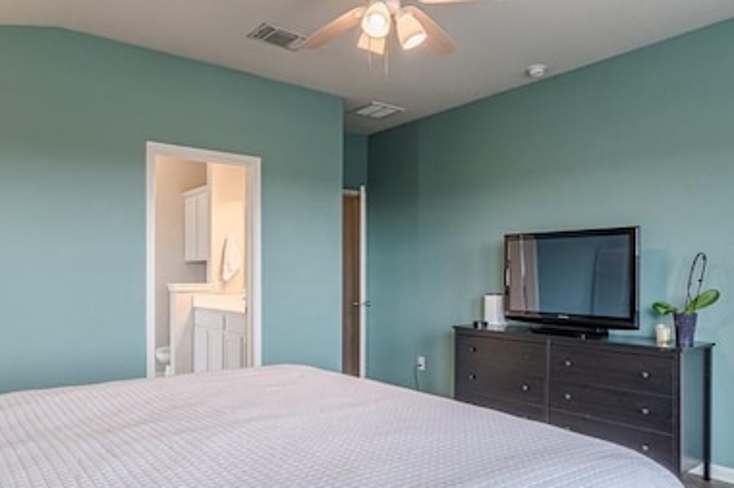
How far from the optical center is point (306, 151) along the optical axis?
4.28 meters

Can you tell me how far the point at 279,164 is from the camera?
413 cm

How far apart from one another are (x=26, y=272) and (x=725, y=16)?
4.25m

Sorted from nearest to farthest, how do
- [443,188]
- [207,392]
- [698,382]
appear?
1. [207,392]
2. [698,382]
3. [443,188]

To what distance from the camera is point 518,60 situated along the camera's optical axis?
11.9 ft

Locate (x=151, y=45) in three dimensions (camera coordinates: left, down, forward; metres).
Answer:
(1.37, -1.26, 3.53)

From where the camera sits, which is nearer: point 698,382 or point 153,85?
point 698,382

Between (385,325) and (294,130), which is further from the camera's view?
(385,325)

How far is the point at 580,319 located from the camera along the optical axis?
3409 millimetres

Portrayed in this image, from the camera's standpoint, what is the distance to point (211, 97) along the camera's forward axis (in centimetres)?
385

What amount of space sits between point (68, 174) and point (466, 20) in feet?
8.27

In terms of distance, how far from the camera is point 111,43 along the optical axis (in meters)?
3.47

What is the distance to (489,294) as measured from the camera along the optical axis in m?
4.31

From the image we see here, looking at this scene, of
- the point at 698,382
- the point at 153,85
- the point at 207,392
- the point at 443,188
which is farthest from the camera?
the point at 443,188

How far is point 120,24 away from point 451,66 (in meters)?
2.08

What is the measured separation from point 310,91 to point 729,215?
304 cm

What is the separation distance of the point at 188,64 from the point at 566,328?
315 centimetres

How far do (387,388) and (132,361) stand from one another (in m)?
2.14

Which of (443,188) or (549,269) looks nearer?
(549,269)

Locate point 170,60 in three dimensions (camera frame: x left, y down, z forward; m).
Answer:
(1.31, -1.22, 3.69)

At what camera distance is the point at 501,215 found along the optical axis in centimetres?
431

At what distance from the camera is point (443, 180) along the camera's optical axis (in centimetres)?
487

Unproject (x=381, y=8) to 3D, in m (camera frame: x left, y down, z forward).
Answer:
(-0.06, -0.94, 2.20)
